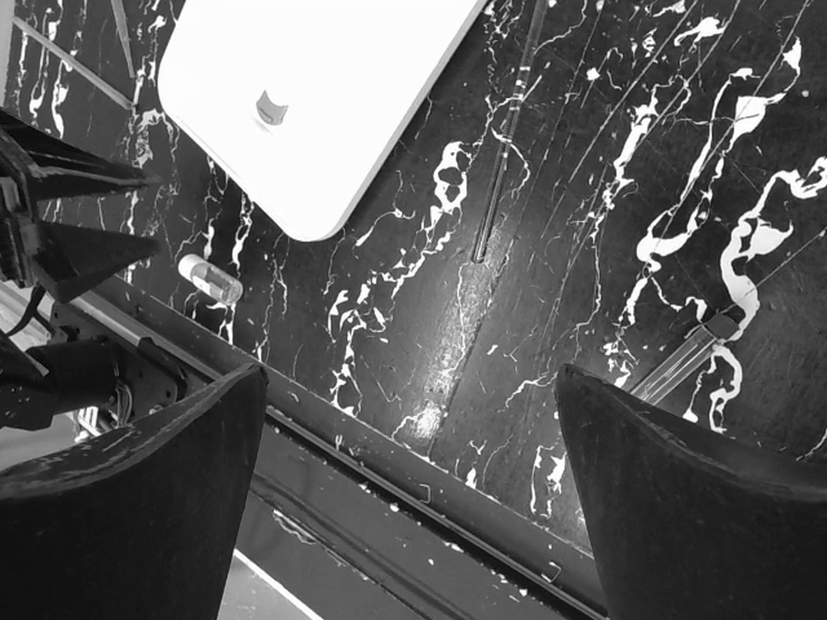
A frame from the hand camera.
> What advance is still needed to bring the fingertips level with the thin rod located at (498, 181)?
0.177 m.
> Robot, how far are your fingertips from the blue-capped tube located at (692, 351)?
0.184 m.
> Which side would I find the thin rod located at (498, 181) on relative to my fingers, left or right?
Right.
